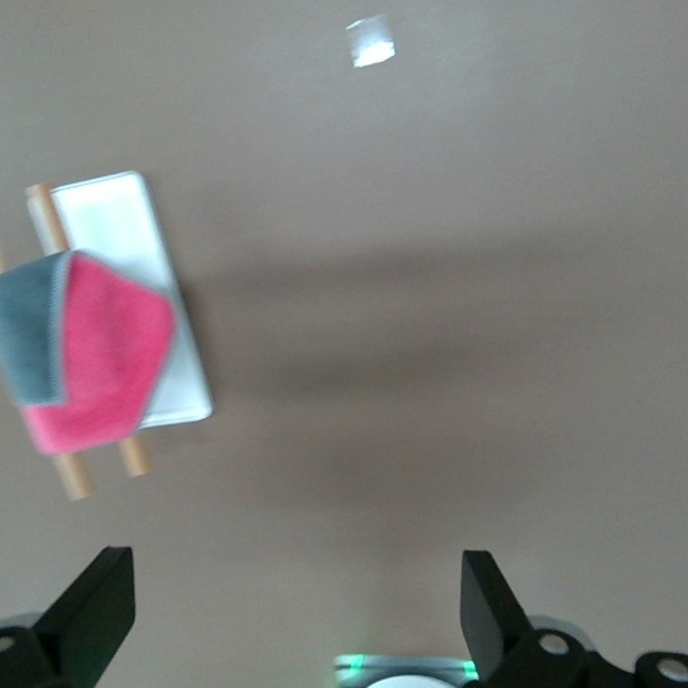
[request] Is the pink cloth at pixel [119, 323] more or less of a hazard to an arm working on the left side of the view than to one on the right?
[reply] more
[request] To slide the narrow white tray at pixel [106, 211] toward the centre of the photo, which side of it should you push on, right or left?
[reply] left
